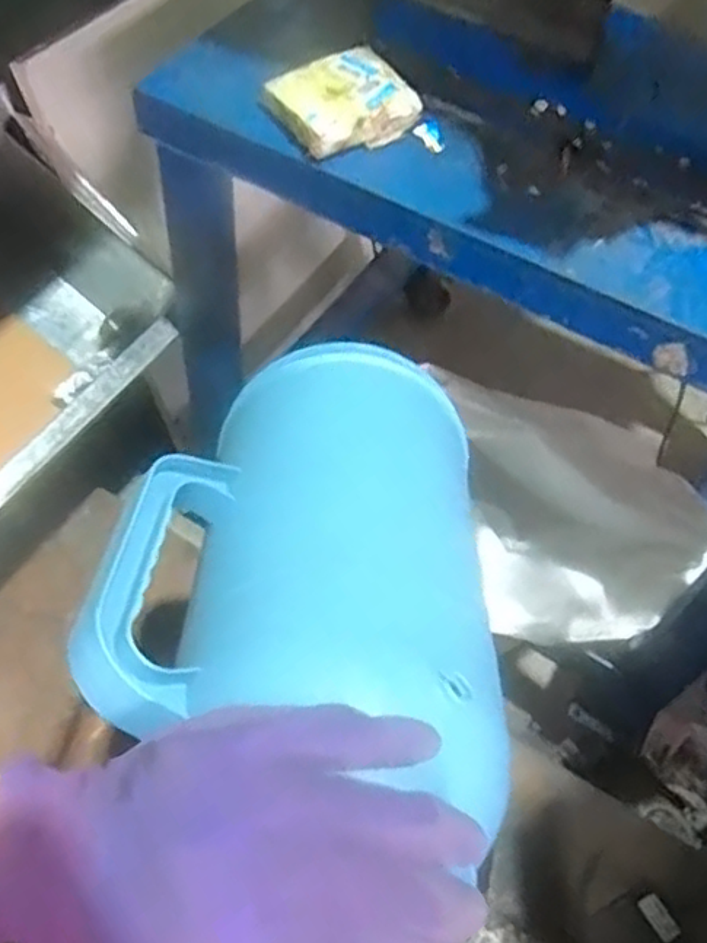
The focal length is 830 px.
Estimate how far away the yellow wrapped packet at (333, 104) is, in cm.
63.5
